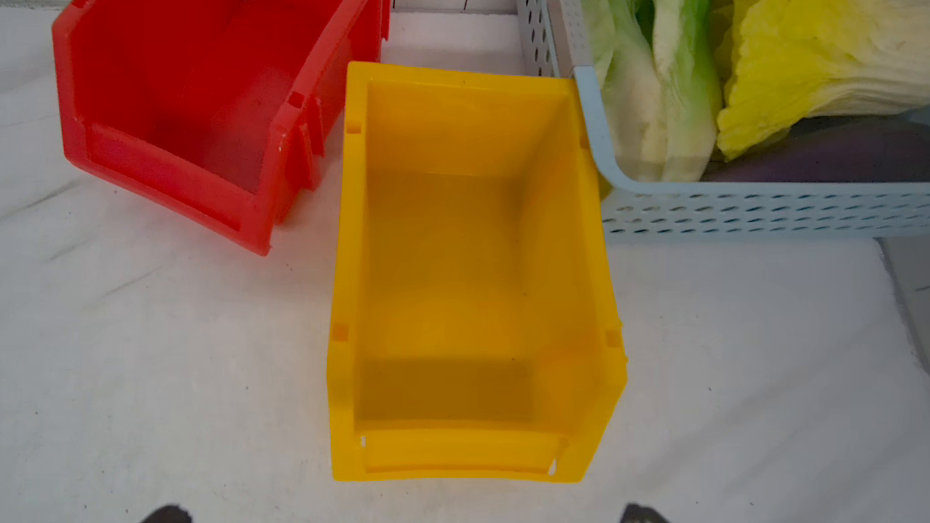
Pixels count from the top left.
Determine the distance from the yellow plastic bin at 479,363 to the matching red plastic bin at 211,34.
265 millimetres.
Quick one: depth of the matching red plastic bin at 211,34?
301 millimetres.
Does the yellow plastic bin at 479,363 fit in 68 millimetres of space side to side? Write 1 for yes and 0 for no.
0
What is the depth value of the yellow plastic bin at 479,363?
255 millimetres.
